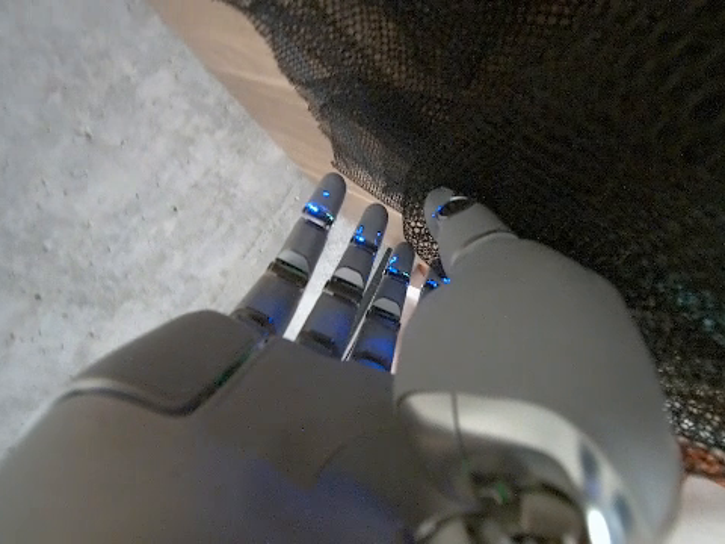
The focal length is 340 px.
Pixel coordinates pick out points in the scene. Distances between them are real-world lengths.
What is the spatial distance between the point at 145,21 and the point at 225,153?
139 mm

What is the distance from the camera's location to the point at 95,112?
364 mm

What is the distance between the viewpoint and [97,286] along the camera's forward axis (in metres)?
0.426

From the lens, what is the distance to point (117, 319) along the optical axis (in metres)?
0.455

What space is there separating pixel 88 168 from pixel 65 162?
18 mm

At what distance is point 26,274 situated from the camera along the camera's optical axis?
0.378 metres

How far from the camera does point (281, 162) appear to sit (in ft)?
1.702

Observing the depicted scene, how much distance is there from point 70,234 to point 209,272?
158mm

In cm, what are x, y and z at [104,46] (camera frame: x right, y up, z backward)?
(-24.8, 20.1, -34.9)

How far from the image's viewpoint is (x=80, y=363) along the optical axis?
0.446 m

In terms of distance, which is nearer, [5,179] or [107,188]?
[5,179]

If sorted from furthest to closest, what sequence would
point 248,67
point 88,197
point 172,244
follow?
point 172,244
point 88,197
point 248,67

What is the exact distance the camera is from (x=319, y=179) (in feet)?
1.687

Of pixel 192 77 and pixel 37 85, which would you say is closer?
pixel 37 85

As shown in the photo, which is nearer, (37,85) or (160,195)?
(37,85)

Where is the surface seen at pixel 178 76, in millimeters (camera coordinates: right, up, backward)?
(-203, 201, -396)

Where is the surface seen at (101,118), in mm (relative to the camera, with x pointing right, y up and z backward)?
(-267, 145, -369)

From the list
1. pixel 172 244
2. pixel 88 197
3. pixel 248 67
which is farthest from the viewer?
pixel 172 244

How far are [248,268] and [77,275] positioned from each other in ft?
0.672

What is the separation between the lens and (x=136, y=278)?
1.478 ft

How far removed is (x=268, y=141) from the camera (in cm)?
49.1

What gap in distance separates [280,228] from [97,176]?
23.6 centimetres

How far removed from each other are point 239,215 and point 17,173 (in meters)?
0.221
